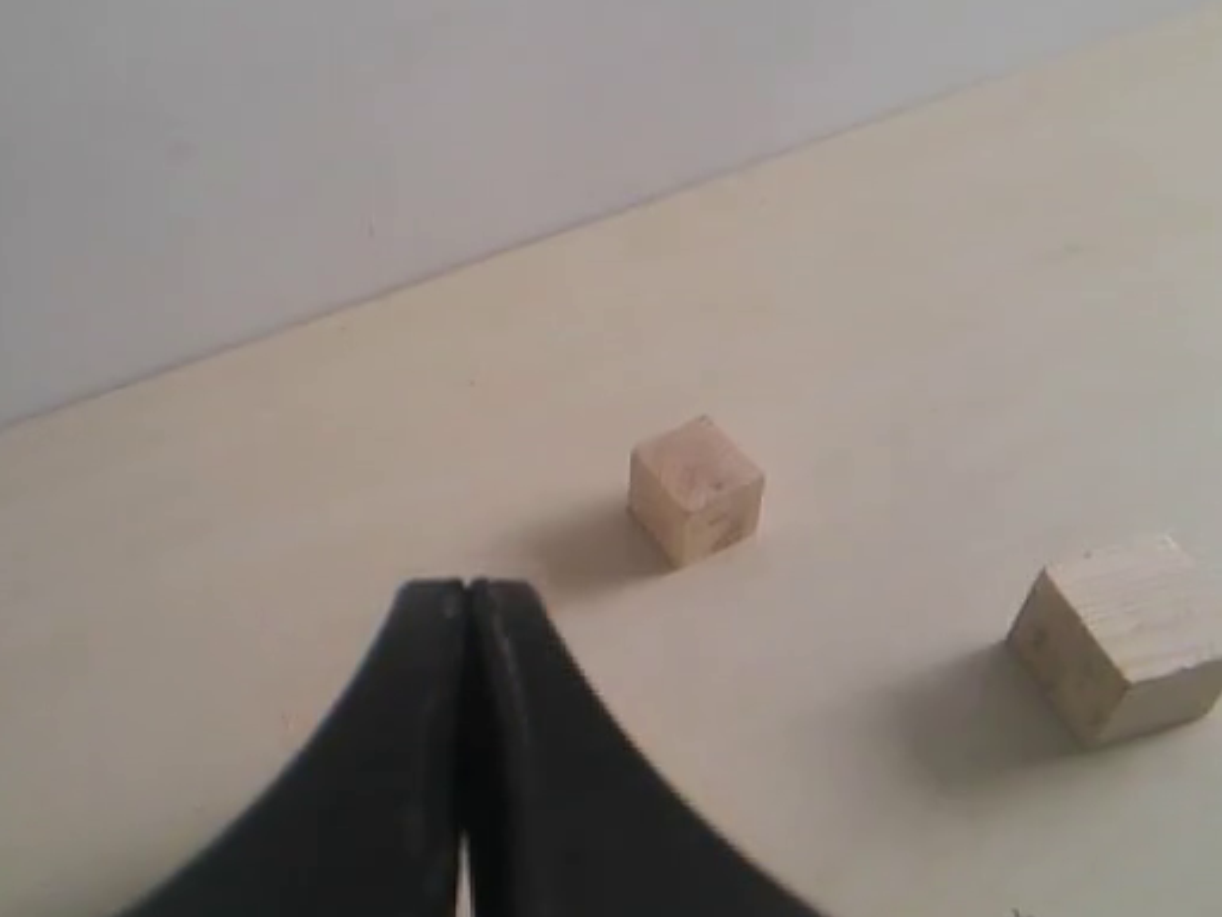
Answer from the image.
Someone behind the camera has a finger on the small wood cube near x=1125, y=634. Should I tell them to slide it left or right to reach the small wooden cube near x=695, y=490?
Left

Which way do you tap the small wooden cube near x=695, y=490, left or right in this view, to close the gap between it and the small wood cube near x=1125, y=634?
Right

